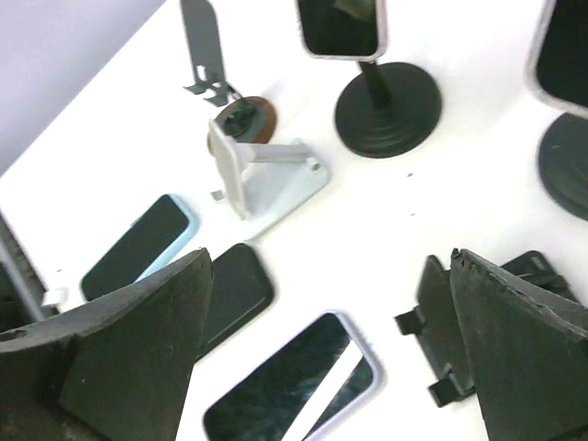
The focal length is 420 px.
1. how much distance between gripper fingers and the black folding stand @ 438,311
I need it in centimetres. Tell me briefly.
The black folding stand @ 438,311 sits 14.1 centimetres from the gripper's fingertips.
